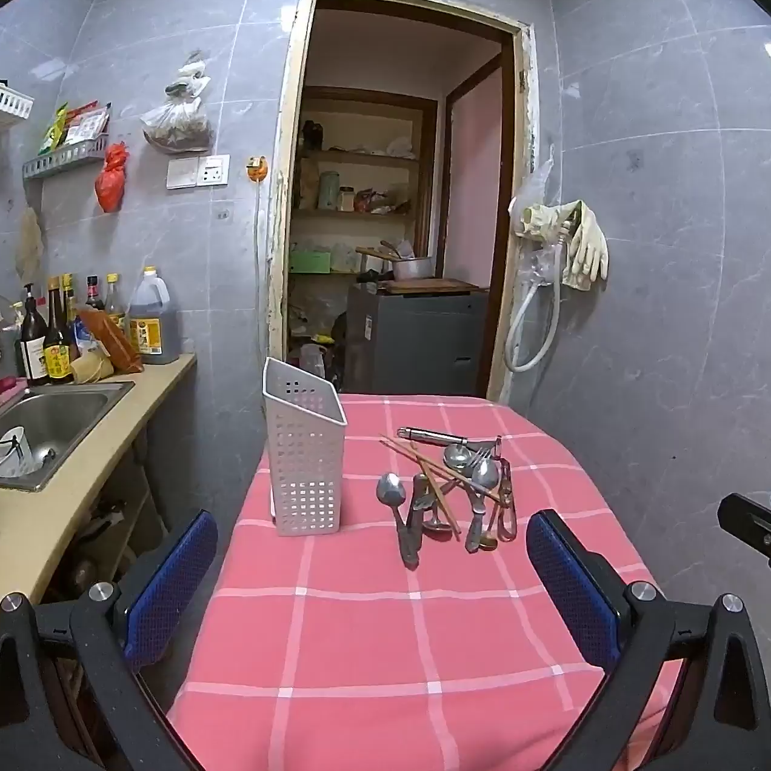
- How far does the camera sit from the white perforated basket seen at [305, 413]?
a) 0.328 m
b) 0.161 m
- a)
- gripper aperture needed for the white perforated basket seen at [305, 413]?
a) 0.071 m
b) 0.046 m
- a)
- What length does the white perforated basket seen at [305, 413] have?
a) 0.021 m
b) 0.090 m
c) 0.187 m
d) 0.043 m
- c)
